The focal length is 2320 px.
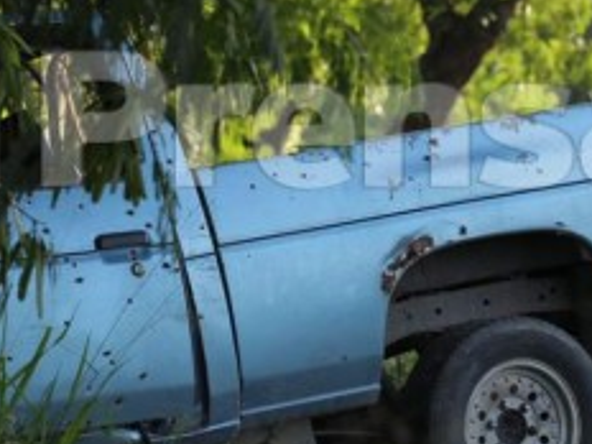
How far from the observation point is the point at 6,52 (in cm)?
594

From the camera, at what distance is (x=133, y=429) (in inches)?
284

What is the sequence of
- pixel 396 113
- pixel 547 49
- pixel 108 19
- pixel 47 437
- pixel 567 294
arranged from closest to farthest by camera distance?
pixel 108 19 < pixel 47 437 < pixel 567 294 < pixel 396 113 < pixel 547 49

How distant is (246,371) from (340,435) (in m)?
0.66

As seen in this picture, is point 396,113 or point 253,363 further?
point 396,113

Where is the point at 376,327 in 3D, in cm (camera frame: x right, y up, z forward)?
(26, -34, 756)

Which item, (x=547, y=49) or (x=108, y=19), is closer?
(x=108, y=19)

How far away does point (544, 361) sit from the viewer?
7.86m

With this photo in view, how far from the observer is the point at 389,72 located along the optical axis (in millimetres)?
14954

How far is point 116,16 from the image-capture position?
5.58 m

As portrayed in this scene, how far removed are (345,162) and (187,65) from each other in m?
2.24

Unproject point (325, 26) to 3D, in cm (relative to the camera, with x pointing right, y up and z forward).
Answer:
(14, 96, 1144)

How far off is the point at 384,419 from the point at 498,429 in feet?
1.28

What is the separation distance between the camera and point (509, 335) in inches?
307

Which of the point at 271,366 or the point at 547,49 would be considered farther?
the point at 547,49

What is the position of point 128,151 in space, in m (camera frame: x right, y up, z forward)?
(-0.43, 0.18, 6.07)

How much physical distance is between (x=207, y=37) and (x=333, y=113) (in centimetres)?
282

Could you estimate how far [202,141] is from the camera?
23.4ft

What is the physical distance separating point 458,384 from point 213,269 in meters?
0.98

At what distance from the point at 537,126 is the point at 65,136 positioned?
227 cm

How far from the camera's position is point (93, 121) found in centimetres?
611

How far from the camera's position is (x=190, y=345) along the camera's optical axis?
722 cm

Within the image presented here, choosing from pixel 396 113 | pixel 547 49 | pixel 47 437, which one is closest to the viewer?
pixel 47 437
